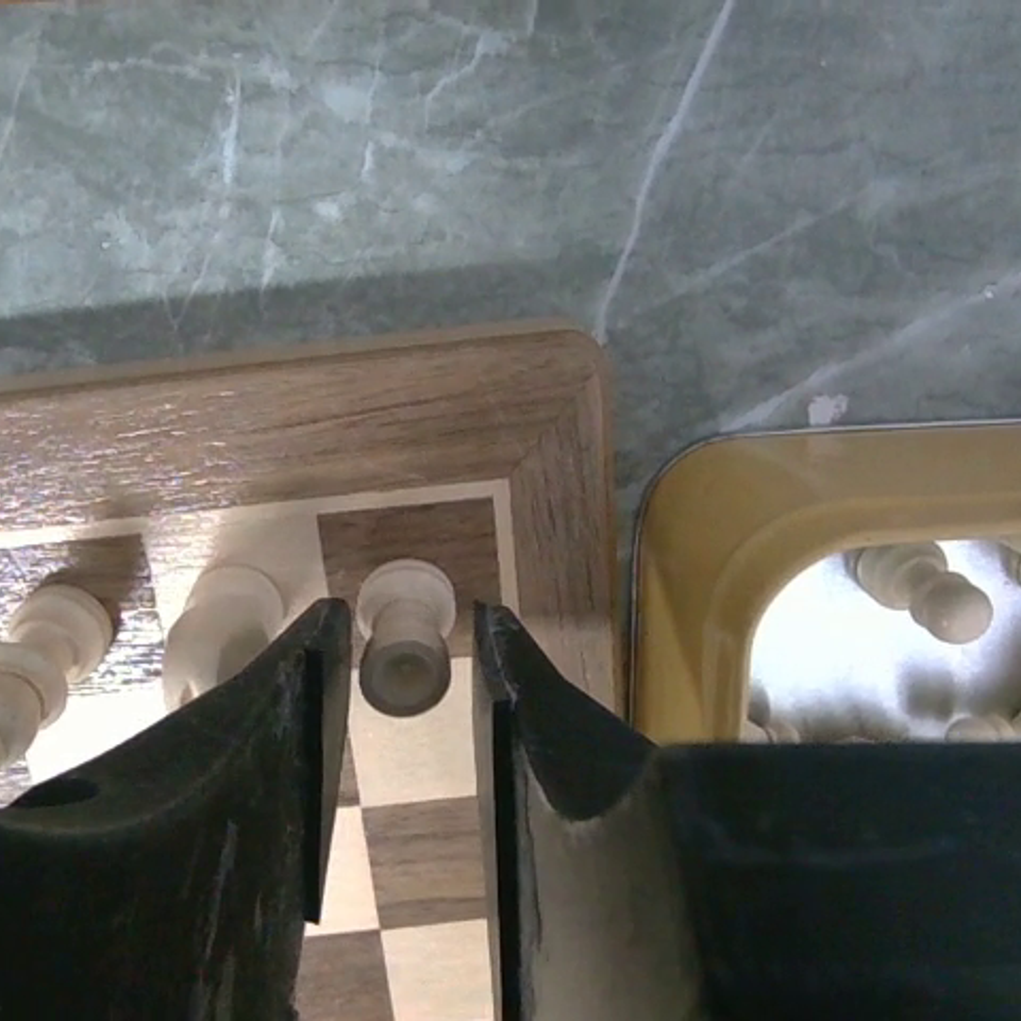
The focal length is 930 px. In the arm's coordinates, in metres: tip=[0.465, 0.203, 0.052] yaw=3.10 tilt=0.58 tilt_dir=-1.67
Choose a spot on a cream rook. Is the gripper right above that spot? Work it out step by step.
Cream rook: at (405, 664)
Going straight down, the gripper lands at: (410, 622)
Error right in the image ≈ -0.001 m
Error up in the image ≈ -0.004 m
Image right, in the arm's axes = (cos(yaw), sin(yaw)) = (cos(3.10), sin(3.10)) = (-0.999, 0.042)
Image up, in the arm's axes = (-sin(yaw), cos(yaw)) = (-0.042, -0.999)
Move = error right * image right + error up * image up = -0.001 * (-0.999, 0.042) + (-0.004) * (-0.042, -0.999) = (0.001, 0.004) m
Target = tip + move = (0.465, 0.203) + (0.001, 0.004) = (0.466, 0.207) m
Length of the move = sqrt(0.001^2 + 0.004^2) = 0.004 m
Lined up (within 0.02 m)? 0.004 < 0.02, so yes
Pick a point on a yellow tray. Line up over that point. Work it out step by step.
Yellow tray: at (805, 481)
Going straight down, the gripper lands at: (410, 622)
Error right in the image ≈ 0.065 m
Error up in the image ≈ 0.021 m
Image right, in the arm's axes = (cos(yaw), sin(yaw)) = (cos(3.10), sin(3.10)) = (-0.999, 0.042)
Image up, in the arm's axes = (-sin(yaw), cos(yaw)) = (-0.042, -0.999)
Move = error right * image right + error up * image up = 0.065 * (-0.999, 0.042) + 0.021 * (-0.042, -0.999) = (-0.066, -0.018) m
Target = tip + move = (0.465, 0.203) + (-0.066, -0.018) = (0.399, 0.185) m
Length of the move = sqrt((-0.066)^2 + (-0.018)^2) = 0.068 m
Lined up before the move (within 0.02 m)? 0.068 >= 0.02, so no
